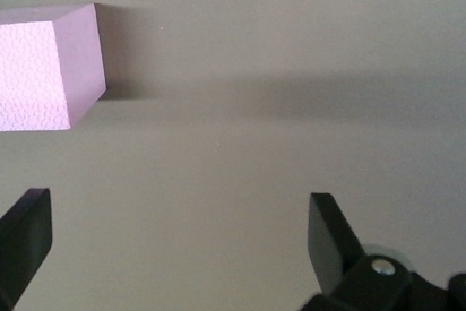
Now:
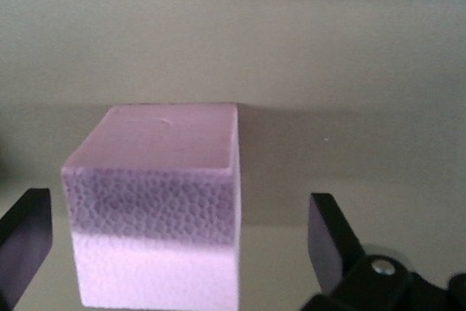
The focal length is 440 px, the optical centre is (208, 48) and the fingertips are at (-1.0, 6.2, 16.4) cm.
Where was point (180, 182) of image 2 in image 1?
[21, 32]
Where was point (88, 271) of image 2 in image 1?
out of view
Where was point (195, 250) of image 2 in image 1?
[36, 83]
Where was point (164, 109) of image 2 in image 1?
[39, 6]
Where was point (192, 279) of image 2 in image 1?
[38, 105]
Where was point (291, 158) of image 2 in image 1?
[139, 44]
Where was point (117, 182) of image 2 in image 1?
out of view
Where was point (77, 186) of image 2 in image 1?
out of view
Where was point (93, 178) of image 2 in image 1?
out of view
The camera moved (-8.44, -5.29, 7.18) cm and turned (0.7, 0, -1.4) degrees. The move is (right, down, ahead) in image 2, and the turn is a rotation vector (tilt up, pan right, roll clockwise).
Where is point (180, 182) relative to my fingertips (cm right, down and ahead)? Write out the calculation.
In image 1: (21, 32)
Lens distortion: small
Corrected for the turn = (21, 32) rotated by (-0.7, 0, 1.4) degrees = (21, 33)
Shift in x = 21 - 180 = -159 px
Pixels from centre = 21 - 208 = -187 px
Depth = (focal length * move right - pixels from centre * move ahead) / shift = (440 * (-8.44) - (-187) * 7.18) / (-159) = (-3713.6 - (-1342.66)) / (-159) = -2370.94 / (-159) = 14.9 cm
Right of the camera = (x - centre x) * depth / focal length = (180 - 208) * 14.9 / 440 = -0.9 cm
Down from the camera = (y - centre y) * depth / focal length = (182 - 48) * 14.9 / 440 = 4.5 cm
From the fingertips = (right, down, depth) - fingertips = (-0.9, 4.5, 14.9) - (-1.0, 6.2, 16.4) = (0.1, -1.7, -1.5) cm
Between the fingers? no
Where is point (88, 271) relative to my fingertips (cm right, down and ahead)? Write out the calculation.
In image 1: out of view, so can't triangulate
Estimated depth: about 16.0 cm
Right of the camera = (x - centre x) * depth / focal length = (88 - 208) * 16.0 / 440 = -4.4 cm
Down from the camera = (y - centre y) * depth / focal length = (271 - 48) * 16.0 / 440 = 8.1 cm
From the fingertips = (right, down, depth) - fingertips = (-4.4, 8.1, 16.0) - (-1.0, 6.2, 16.4) = (-3.4, 1.9, -0.4) cm
Between the fingers? no
